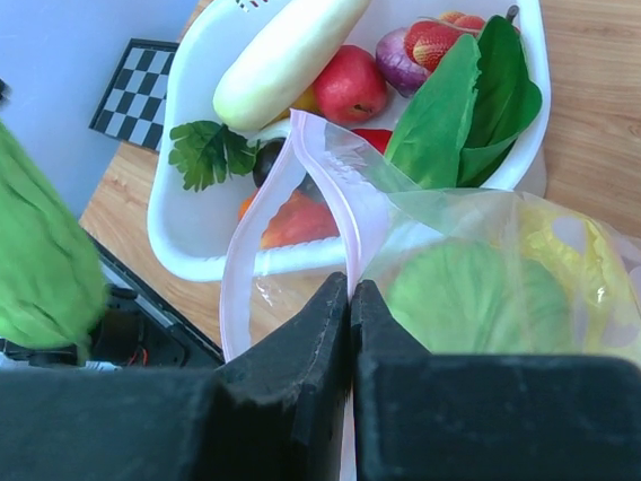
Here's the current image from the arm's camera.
<question>Between point [299, 477] and the long white radish at pixel [292, 43], what's closest to the camera?</question>
<answer>Point [299, 477]</answer>
<question>Between point [45, 147] and point [212, 279], what's closest to the camera?</question>
<answer>Point [212, 279]</answer>
<question>Between point [156, 92] and point [386, 82], what's closest to the camera?</question>
<answer>Point [386, 82]</answer>
<question>Between point [367, 299] and point [396, 117], what's closest to the camera?</question>
<answer>Point [367, 299]</answer>
<question>Length of the straight line joining point [156, 92] and the long white radish at pixel [292, 43]? Answer in inches.</question>
<answer>13.7 inches</answer>
<question>Judging from the image, how far is point [299, 477] from point [212, 279]? Answer in inches.</question>
<answer>12.6 inches</answer>
